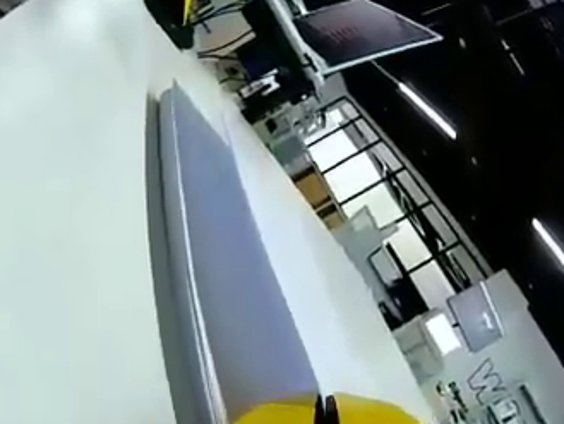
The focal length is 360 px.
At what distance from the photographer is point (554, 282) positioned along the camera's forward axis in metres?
3.555

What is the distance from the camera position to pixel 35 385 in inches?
2.35

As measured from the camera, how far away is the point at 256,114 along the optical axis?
2.471 ft

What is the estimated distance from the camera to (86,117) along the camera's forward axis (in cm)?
14.4

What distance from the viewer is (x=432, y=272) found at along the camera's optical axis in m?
4.986

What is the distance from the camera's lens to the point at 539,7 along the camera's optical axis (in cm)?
53.1

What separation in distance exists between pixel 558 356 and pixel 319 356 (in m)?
5.604

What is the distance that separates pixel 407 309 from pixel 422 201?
1645 millimetres

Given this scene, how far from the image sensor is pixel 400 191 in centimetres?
523.1

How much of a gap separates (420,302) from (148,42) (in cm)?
525.1

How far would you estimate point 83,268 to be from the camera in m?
0.099

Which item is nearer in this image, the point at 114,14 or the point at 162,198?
the point at 162,198

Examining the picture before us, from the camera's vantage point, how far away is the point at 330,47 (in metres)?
0.624

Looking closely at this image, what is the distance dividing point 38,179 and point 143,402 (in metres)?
0.076

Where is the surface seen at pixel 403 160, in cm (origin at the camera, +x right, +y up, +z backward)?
(189.6, 83.3, -542.4)

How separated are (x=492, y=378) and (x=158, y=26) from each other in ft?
18.057

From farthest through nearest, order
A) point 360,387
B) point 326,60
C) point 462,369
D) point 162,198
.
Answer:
point 462,369
point 326,60
point 360,387
point 162,198

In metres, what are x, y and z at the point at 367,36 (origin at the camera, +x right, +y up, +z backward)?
(0.154, 0.338, -0.620)

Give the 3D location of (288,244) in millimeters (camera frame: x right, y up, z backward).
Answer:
(8, -38, -421)

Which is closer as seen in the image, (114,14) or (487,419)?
(114,14)

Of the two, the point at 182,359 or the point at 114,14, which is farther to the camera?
the point at 114,14

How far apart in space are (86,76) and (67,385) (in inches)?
6.06

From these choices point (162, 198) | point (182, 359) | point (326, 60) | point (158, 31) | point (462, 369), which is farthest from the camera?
point (462, 369)
